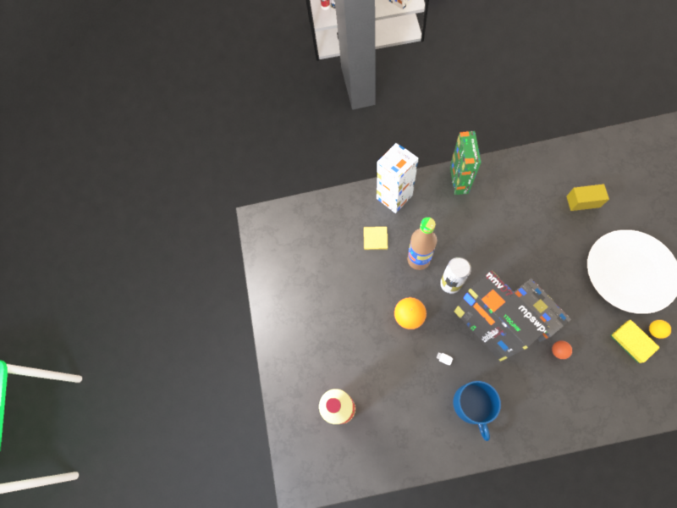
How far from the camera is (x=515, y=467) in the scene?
5.734 ft

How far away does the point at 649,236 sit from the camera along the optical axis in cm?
117.8

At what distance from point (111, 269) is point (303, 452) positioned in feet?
4.924

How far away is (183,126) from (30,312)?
1141mm

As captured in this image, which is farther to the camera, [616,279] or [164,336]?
[164,336]

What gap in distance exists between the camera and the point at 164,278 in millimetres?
2119

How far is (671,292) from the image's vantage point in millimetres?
1129

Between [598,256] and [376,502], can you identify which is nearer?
[598,256]

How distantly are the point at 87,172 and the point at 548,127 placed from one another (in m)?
2.299

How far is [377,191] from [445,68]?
142.7cm

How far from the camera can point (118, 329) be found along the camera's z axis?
2.052m

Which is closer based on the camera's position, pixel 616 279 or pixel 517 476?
pixel 616 279

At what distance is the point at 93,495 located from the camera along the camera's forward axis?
5.994ft

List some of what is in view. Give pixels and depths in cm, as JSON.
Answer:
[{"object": "bottle", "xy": [422, 245], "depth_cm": 106.7}, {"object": "sponge", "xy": [635, 341], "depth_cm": 108.8}, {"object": "can", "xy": [455, 274], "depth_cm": 106.3}, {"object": "ball", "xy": [562, 350], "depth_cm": 107.7}]

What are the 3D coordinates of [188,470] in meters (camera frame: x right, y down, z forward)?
(-0.594, 0.855, 1.832)

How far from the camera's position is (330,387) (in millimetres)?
1128

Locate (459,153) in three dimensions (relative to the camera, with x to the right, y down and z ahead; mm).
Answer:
(307, -254, 1172)

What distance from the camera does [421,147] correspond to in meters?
2.252
